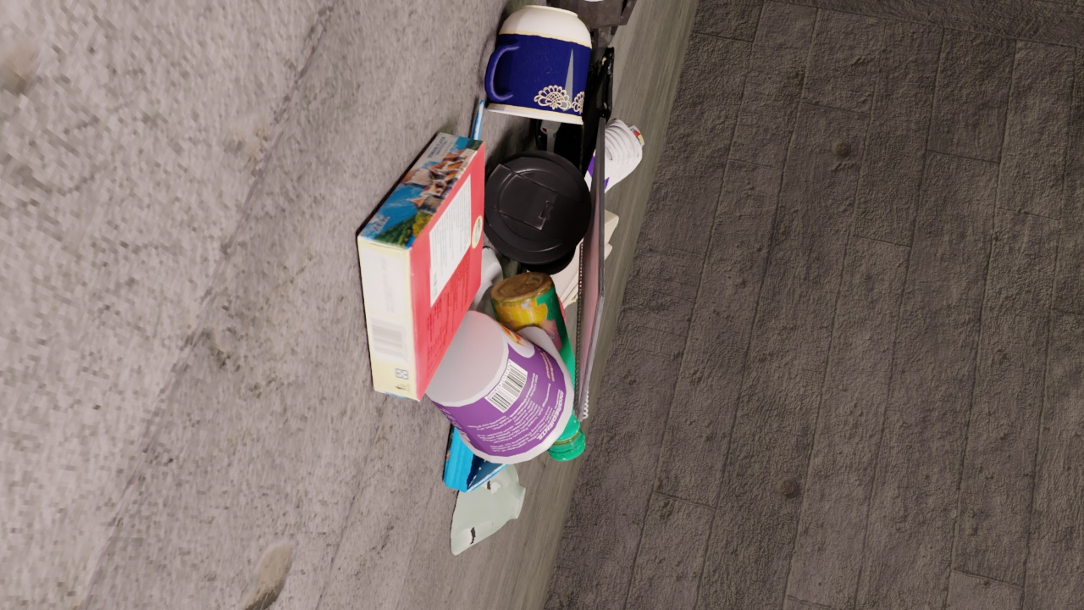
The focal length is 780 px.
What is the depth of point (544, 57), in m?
0.624
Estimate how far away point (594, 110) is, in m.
0.858
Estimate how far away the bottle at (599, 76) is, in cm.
99.5
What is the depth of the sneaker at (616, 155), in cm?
102.6
